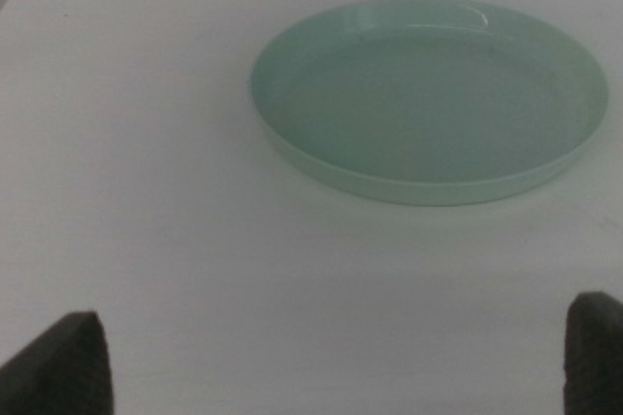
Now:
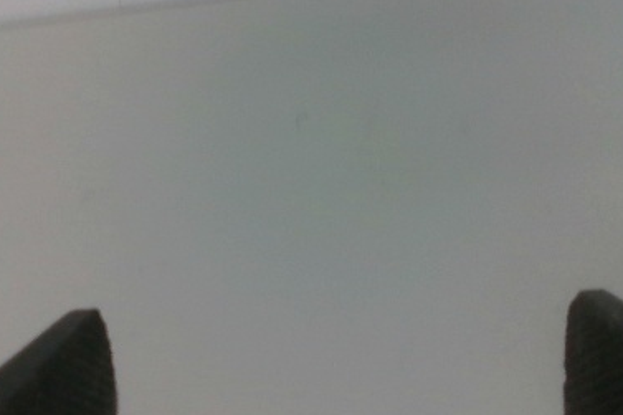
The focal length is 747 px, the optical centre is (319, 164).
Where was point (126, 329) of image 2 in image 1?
[220, 105]
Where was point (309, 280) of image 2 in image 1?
[421, 83]
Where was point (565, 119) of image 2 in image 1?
out of view
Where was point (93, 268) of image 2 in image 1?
[195, 66]
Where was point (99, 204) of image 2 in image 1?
[210, 30]
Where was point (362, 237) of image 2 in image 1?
[480, 60]
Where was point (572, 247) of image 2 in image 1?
out of view
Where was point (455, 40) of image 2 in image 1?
out of view
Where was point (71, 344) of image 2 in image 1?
on the gripper
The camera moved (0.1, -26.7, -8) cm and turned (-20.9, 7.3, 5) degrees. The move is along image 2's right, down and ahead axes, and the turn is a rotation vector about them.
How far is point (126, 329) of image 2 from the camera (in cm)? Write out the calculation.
Same point in image 1: (220, 105)
Lens distortion: small
With the camera's turn undone = (220, 105) rotated by (20.9, -7.3, -5) degrees = (86, -182)
Parallax in y = -182 − 329 = -511 px
Pixels from centre = -182 − 164 = -346 px
Depth = (focal length × move down − pixels from centre × move ahead) ÷ parallax = (747 × (-26.7) − (-346) × (-8)) ÷ (-511) = (-19944.9 − 2768) ÷ (-511) = -22712.9 ÷ (-511) = 44.4 cm
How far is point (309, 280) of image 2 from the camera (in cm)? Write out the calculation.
Same point in image 1: (421, 83)
Lens distortion: small
With the camera's turn undone = (421, 83) rotated by (20.9, -7.3, -5) degrees = (309, -221)
Parallax in y = -221 − 280 = -501 px
Pixels from centre = -221 − 164 = -385 px
Depth = (focal length × move down − pixels from centre × move ahead) ÷ parallax = (747 × (-26.7) − (-385) × (-8)) ÷ (-501) = (-19944.9 − 3080) ÷ (-501) = -23024.9 ÷ (-501) = 46.0 cm
